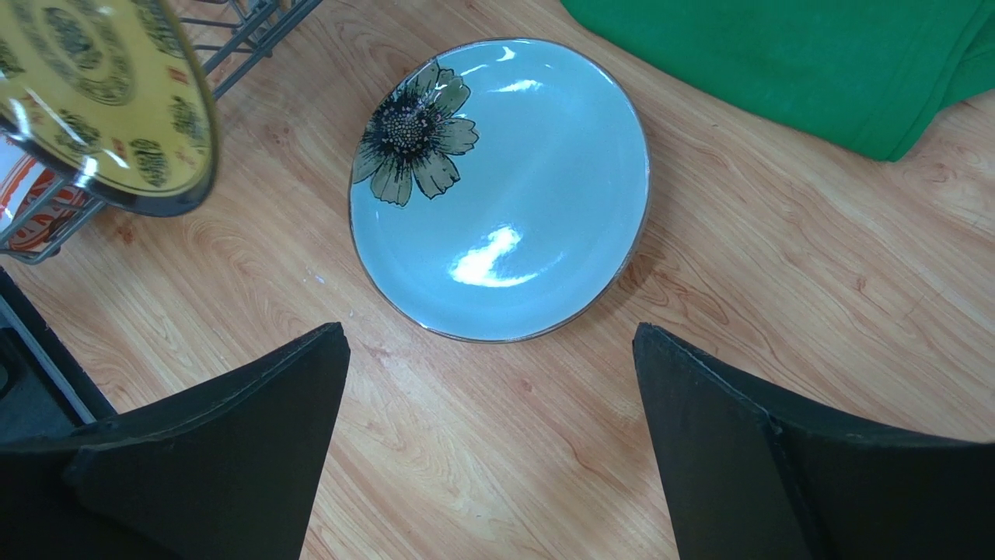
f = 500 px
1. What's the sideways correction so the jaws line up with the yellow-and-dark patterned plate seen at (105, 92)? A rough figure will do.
Left: 16 centimeters.
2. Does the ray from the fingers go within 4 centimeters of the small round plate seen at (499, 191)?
Nope.
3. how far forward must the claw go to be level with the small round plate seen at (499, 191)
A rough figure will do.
Roughly 18 centimeters.
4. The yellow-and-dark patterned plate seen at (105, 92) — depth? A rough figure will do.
Roughly 21 centimeters.
